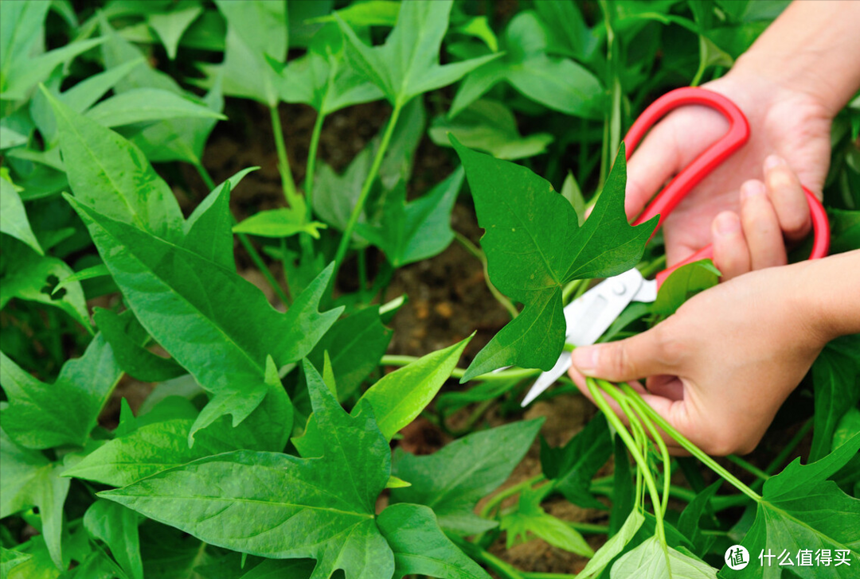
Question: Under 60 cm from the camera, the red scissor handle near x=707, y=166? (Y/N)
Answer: Y

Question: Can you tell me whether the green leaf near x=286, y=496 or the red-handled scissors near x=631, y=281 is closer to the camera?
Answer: The green leaf

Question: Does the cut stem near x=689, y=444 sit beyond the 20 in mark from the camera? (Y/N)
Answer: N

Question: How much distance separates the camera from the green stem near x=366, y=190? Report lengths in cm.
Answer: Approximately 46.7 cm

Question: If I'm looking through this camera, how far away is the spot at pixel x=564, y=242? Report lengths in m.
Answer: Approximately 0.321 m

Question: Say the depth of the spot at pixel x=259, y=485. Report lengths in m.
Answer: Approximately 0.336 m

